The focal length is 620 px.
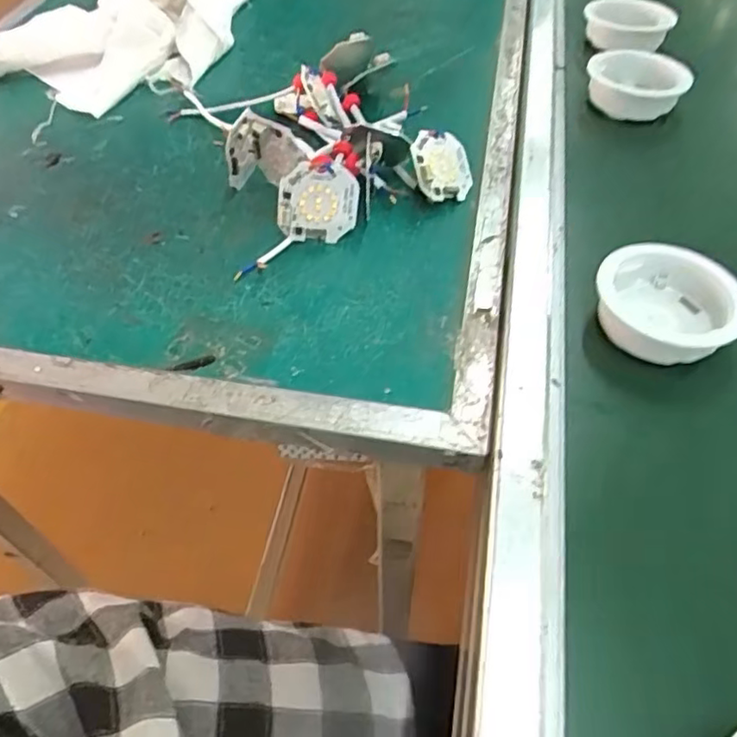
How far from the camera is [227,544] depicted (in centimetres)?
111.1

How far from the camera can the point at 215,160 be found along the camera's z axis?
0.457 meters

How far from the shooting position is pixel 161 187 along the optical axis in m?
0.441

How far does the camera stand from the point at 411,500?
15.74 inches

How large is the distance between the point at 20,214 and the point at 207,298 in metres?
0.163

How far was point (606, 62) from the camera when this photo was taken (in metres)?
0.499

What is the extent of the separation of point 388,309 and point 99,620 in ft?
0.782

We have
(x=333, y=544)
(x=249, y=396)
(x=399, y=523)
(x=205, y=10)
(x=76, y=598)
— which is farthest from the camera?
(x=333, y=544)

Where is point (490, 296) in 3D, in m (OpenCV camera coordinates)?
(0.071, -0.042, 0.365)

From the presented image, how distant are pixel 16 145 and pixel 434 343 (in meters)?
0.370

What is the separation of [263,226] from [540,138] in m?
0.203

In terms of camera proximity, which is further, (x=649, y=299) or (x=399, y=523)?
(x=399, y=523)

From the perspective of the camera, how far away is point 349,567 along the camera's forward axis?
107.2cm

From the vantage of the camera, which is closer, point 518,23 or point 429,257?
point 429,257

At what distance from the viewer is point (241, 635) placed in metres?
0.380

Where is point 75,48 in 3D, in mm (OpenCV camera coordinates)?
(-251, -274, 535)

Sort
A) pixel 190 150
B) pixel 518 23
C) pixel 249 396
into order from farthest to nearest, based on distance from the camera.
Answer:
pixel 518 23
pixel 190 150
pixel 249 396

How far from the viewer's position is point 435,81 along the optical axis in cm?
53.8

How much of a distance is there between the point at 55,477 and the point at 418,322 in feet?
3.320

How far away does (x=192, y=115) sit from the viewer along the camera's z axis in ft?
1.625

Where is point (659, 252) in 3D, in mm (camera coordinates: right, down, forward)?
(160, -64, 344)

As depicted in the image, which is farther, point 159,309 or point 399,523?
point 399,523

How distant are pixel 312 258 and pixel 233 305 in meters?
0.061
